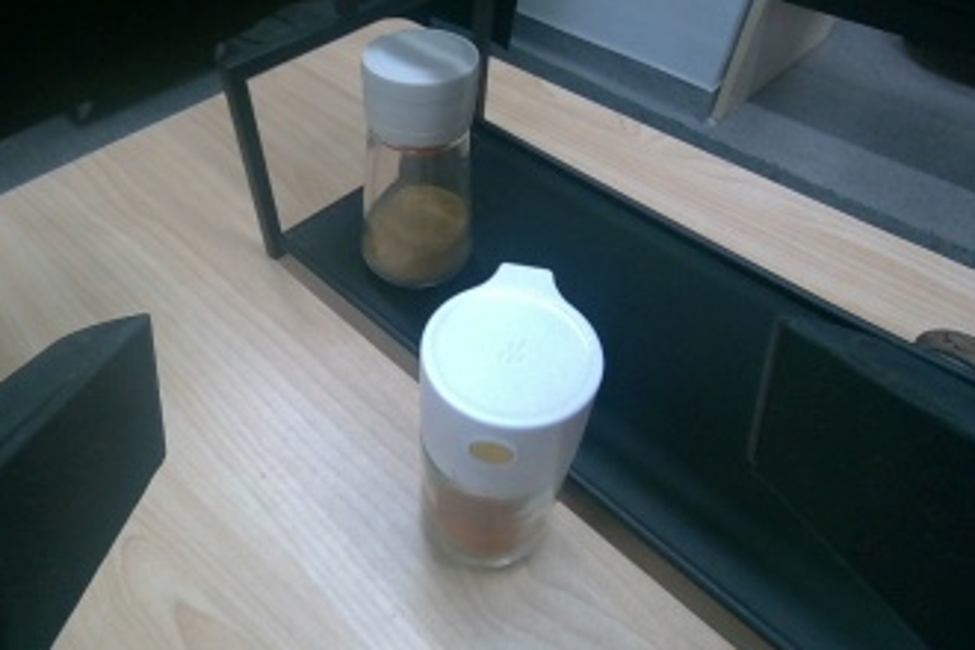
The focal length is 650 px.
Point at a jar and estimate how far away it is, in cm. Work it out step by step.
Position in the image: (503, 415)
Opposite edges: (421, 415), (589, 415)
Size in pixels = 589 − 421 = 168 px
Real size ≈ 6.1 cm
Depth = focal length × real size ÷ size in pixels = 650 × 6.1 ÷ 168 = 23.6 cm
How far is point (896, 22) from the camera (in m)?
0.29
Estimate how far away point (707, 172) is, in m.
0.52
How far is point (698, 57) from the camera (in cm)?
166.8
